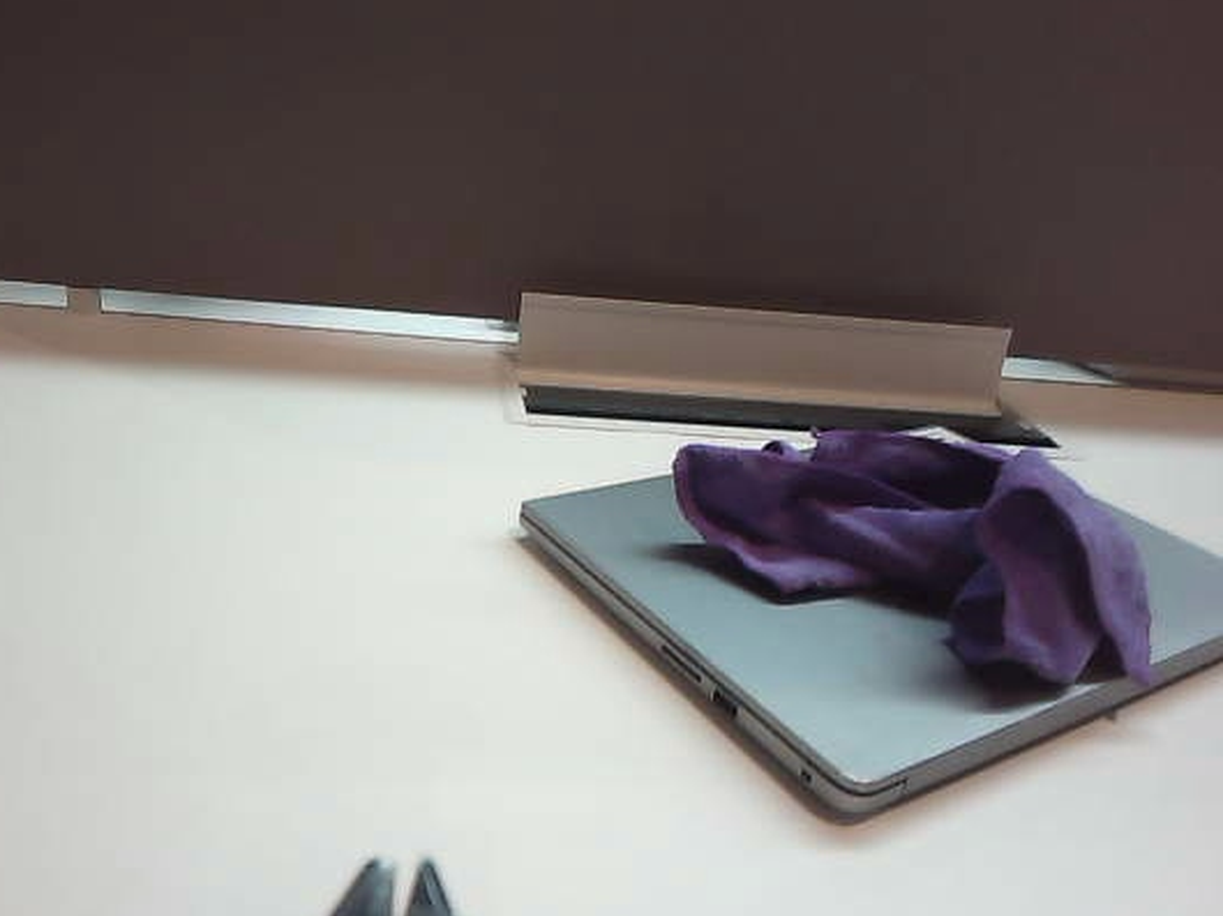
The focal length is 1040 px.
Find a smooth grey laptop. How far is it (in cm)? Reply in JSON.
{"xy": [845, 686], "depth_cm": 41.5}
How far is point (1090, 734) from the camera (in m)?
0.436
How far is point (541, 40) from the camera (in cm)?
68.8
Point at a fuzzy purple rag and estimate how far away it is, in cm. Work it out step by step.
Location: (979, 531)
Opposite edges: (690, 522), (1144, 578)
Size in pixels = √((1144 - 690)² + (578 - 522)²) = 457 px
Physical size ≈ 19.7 cm
Distance = focal length × physical size / size in pixels = 1040 × 19.7 / 457 = 44.8 cm
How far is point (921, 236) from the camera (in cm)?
77.0
